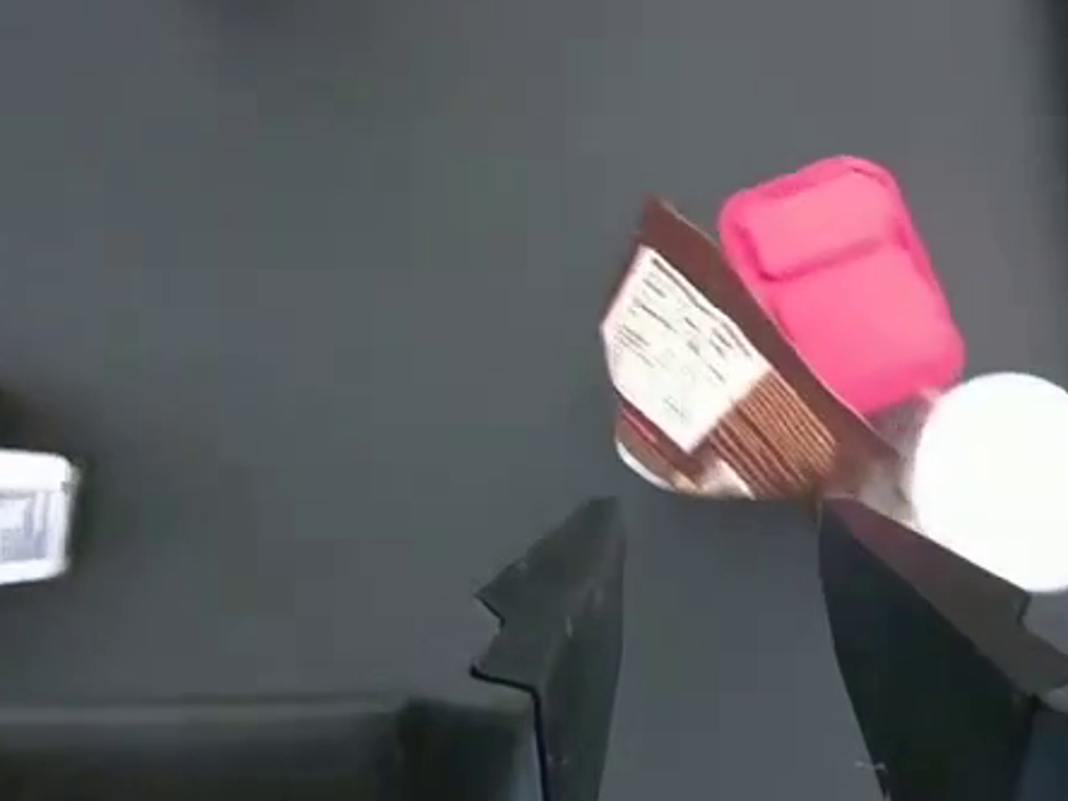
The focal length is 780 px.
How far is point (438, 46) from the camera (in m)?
0.298
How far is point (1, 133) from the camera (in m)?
0.292
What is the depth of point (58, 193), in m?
0.290
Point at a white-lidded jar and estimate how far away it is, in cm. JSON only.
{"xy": [1023, 482], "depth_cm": 17.4}
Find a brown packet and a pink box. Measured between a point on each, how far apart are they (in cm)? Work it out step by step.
Brown packet: at (701, 395), depth: about 20.2 cm
Pink box: at (840, 265), depth: about 20.2 cm
Difference across the image: about 4.9 cm
Depth difference = 20.2 - 20.2 = 0.0 cm
Straight-line distance = sqrt(difference across the image^2 + depth difference^2) = sqrt(4.9^2 + 0.0^2) = 4.9 cm
